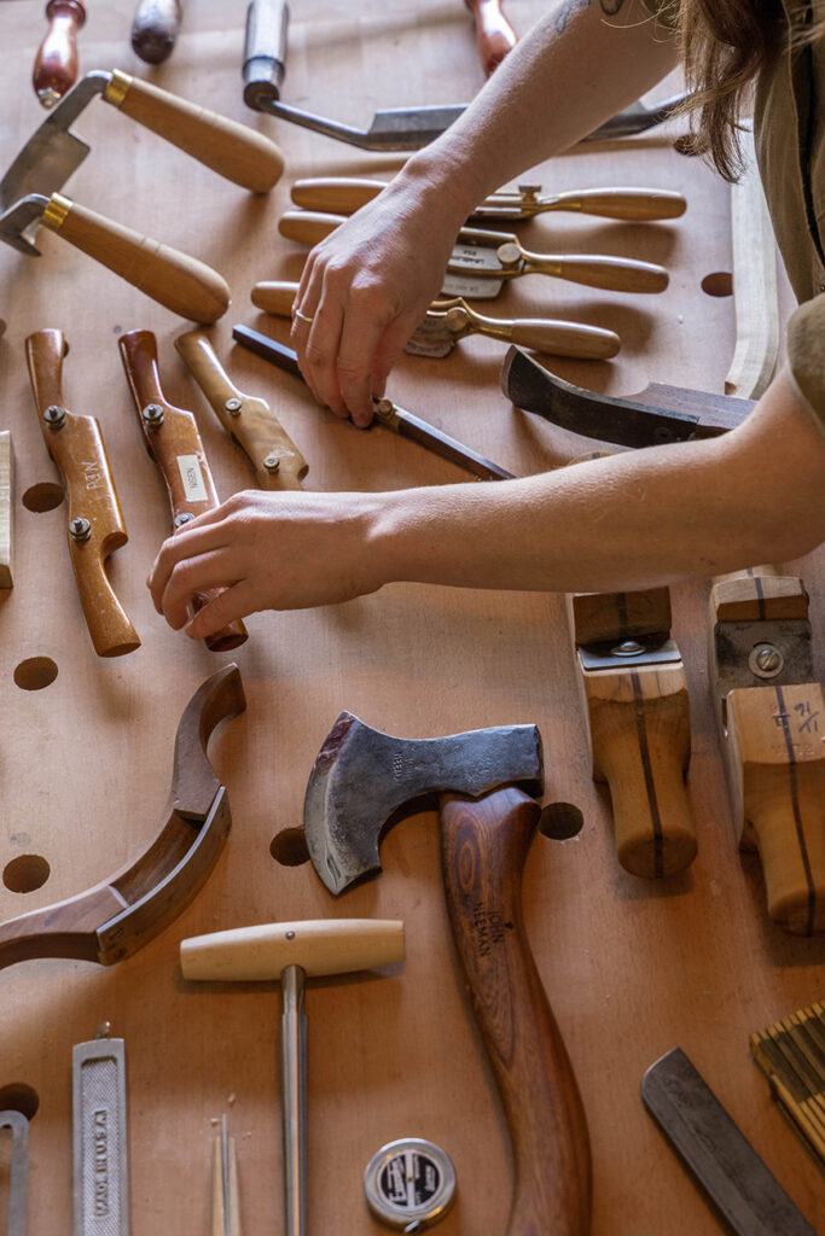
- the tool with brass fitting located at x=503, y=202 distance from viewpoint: 1.36 metres.
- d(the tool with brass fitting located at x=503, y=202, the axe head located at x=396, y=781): 0.50 metres.
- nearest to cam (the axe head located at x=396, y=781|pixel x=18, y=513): The axe head located at x=396, y=781.
